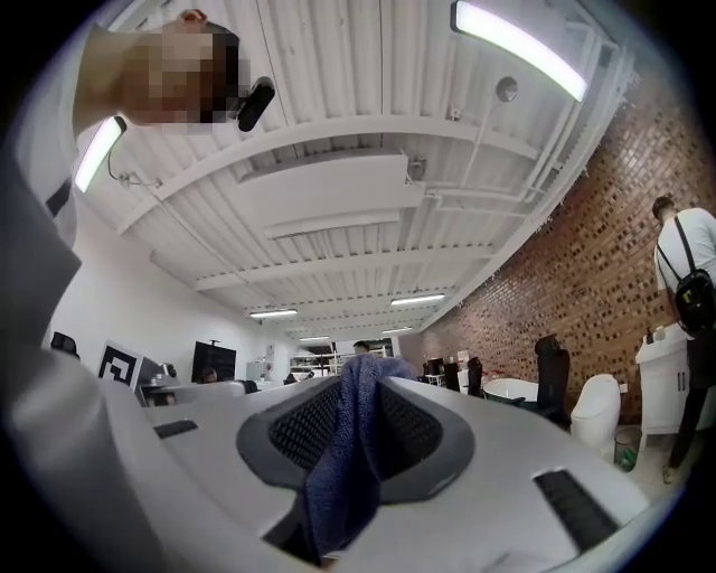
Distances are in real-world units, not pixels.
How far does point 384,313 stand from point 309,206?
4.151 meters

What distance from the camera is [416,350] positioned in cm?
569.1

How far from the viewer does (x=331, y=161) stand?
1074mm

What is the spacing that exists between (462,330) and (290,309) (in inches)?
164.22

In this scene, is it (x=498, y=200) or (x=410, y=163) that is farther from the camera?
(x=498, y=200)

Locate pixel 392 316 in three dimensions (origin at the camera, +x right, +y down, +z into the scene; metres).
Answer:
(0.984, 0.866, 5.112)

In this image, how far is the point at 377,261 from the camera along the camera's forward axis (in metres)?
2.628

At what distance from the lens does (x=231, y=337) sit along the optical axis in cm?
354.2

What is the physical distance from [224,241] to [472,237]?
151.06 inches

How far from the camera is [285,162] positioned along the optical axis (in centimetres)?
117.4

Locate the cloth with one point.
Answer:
(345, 448)

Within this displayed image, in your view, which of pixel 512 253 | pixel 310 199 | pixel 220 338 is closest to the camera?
pixel 310 199

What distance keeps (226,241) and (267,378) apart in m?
3.830

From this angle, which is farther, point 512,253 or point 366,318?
point 366,318

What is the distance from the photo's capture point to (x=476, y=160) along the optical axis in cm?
129.6

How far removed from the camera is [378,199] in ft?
4.584

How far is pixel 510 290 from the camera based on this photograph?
7.350ft

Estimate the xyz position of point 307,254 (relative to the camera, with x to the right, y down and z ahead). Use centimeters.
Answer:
(-81.9, -51.8, 250.5)
